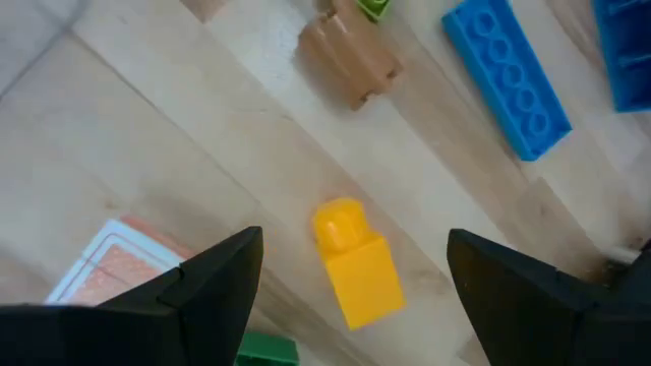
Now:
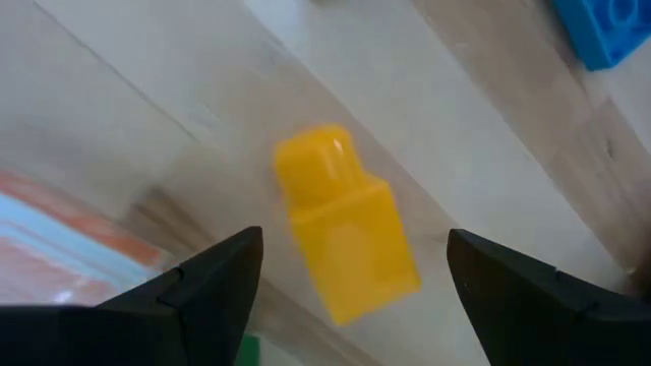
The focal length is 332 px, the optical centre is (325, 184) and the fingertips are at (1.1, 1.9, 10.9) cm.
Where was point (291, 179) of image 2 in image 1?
[323, 232]
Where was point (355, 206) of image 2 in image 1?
[367, 255]
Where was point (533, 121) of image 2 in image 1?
[486, 193]
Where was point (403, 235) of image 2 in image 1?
[396, 272]
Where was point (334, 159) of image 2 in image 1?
[351, 220]
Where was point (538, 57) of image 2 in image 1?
[488, 151]
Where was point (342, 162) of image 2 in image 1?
[356, 222]
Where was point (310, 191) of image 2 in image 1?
[336, 241]
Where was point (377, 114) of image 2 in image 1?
[380, 189]
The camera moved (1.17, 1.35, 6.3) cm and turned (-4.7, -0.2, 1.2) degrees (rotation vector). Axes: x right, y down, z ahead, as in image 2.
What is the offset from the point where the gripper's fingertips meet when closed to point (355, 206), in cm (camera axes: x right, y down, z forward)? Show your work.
Same point in image 1: (367, 255)
Lens distortion: small
With the camera's turn undone = (367, 255) rotated by (4.7, 0.2, -1.2) degrees = (369, 226)
Disparity in y = 226 - 206 = 20 px
Pixels from centre = 226 - 184 = 42 px
Depth = (focal length * move down - pixels from centre * move ahead) / disparity = (332 * 1.35 - 42 * 6.3) / 20 = (448.2 - 264.6) / 20 = 183.6 / 20 = 9.2 cm
Right of the camera = (x - centre x) * depth / focal length = (355 - 325) * 9.2 / 332 = 0.8 cm
Down from the camera = (y - centre y) * depth / focal length = (206 - 184) * 9.2 / 332 = 0.6 cm
Offset = (right, down, depth) - fingertips = (0.8, 0.6, 9.2) - (1.1, 1.9, 10.9) = (-0.3, -1.3, -1.7) cm
Between the fingers? maybe
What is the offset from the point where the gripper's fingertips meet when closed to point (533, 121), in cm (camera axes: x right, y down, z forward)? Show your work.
Same point in image 1: (486, 193)
Lens distortion: small
With the camera's turn undone = (486, 193) rotated by (4.7, 0.2, -1.2) degrees = (488, 162)
Disparity in x = 488 - 533 = -45 px
Pixels from centre = 488 - 325 = 163 px
Depth = (focal length * move right - pixels from centre * move ahead) / disparity = (332 * 1.17 - 163 * 6.3) / (-45) = (388.44 - 1026.9) / (-45) = -638.46 / (-45) = 14.2 cm
Right of the camera = (x - centre x) * depth / focal length = (533 - 325) * 14.2 / 332 = 8.9 cm
Down from the camera = (y - centre y) * depth / focal length = (121 - 184) * 14.2 / 332 = -2.7 cm
Offset = (right, down, depth) - fingertips = (8.9, -2.7, 14.2) - (1.1, 1.9, 10.9) = (7.8, -4.6, 3.3) cm
Between the fingers? no
